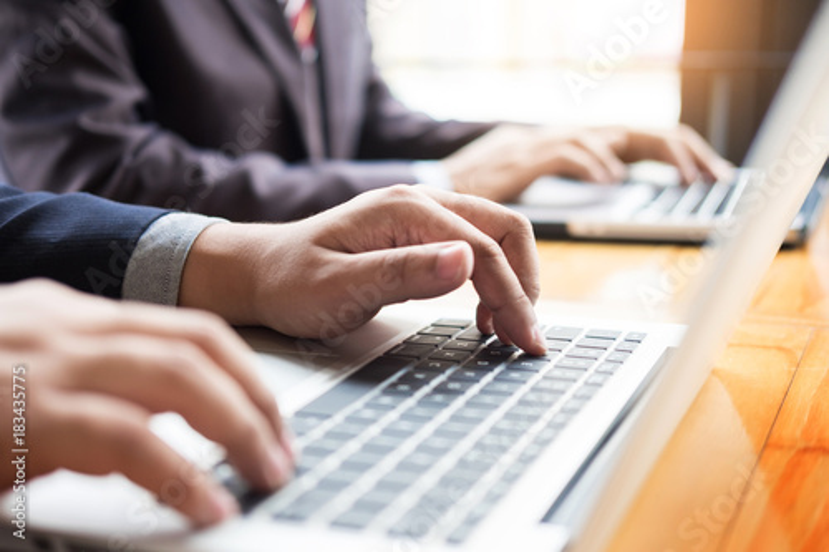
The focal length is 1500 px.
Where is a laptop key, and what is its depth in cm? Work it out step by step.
Location: (355, 387)
Edges: (300, 413), (403, 358)
Size in the image = √((403 - 300)² + (413 - 358)²) = 117 px
Actual size ≈ 5.1 cm
Depth = focal length × actual size / size in the image = 1500 × 5.1 / 117 = 65.4 cm
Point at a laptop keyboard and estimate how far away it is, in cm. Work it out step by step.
Location: (440, 428)
Edges: (257, 514), (642, 335)
Size in the image = √((642 - 257)² + (514 - 335)²) = 425 px
Actual size ≈ 17.2 cm
Depth = focal length × actual size / size in the image = 1500 × 17.2 / 425 = 60.7 cm
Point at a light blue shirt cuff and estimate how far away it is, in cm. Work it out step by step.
Location: (163, 257)
Edges: (136, 300), (191, 214)
Size in the image = √((191 - 136)² + (300 - 214)²) = 102 px
Actual size ≈ 5.3 cm
Depth = focal length × actual size / size in the image = 1500 × 5.3 / 102 = 77.9 cm
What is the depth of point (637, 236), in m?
1.083
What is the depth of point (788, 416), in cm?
70.6
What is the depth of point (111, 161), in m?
1.145
